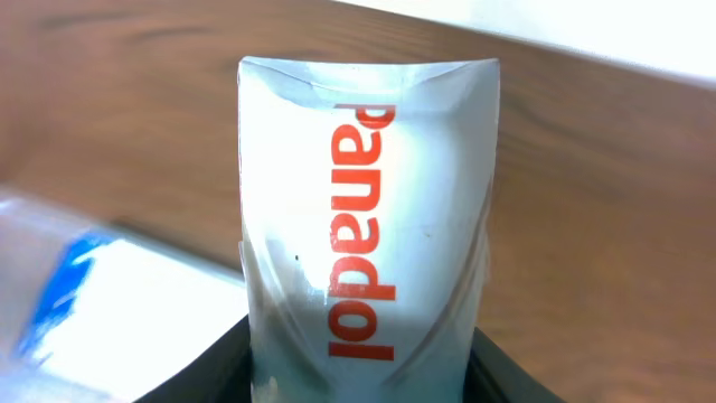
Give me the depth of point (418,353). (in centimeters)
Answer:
Around 6.8 cm.
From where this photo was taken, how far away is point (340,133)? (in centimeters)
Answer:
6.9 cm.
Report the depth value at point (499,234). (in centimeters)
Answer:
Roughly 35.0 cm.
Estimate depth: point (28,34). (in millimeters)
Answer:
Approximately 369 mm.
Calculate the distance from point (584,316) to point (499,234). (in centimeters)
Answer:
I get 10.8 cm.
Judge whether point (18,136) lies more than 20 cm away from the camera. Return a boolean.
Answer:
True
